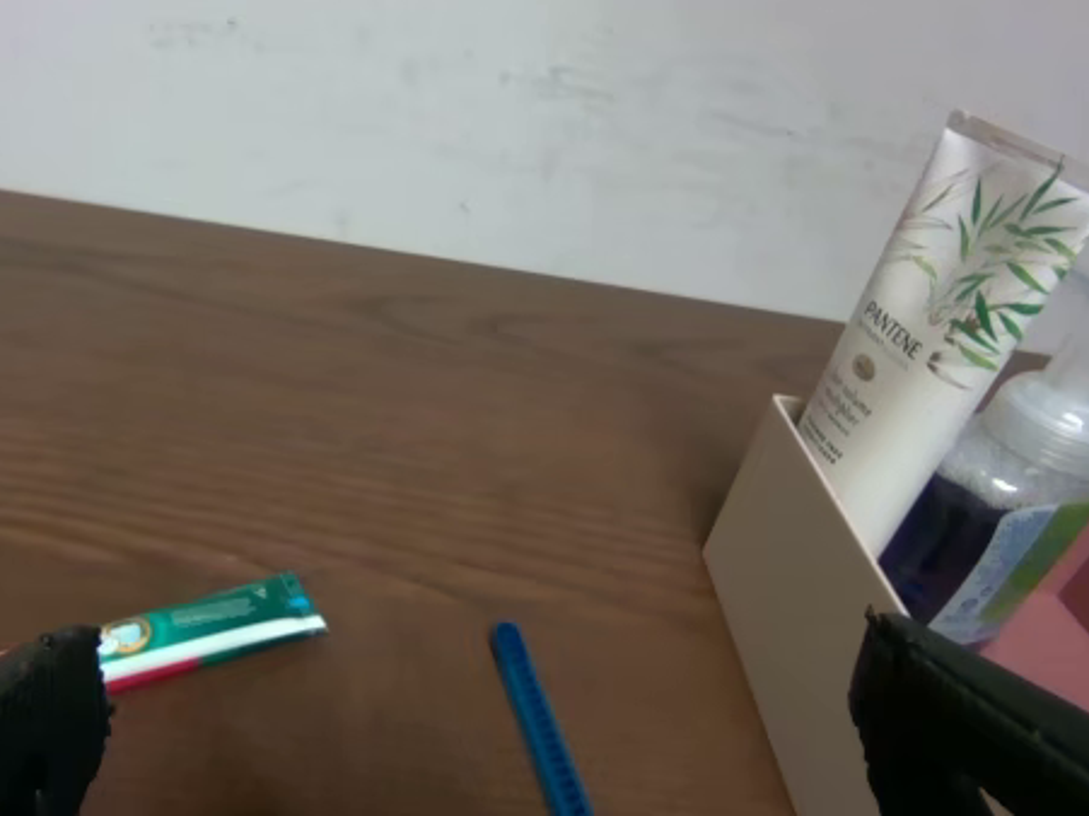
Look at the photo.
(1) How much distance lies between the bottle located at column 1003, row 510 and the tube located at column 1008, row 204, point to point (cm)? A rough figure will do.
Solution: 11 cm
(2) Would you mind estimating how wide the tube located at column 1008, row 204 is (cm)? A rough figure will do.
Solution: 5 cm
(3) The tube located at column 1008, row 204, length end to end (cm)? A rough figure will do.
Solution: 12 cm
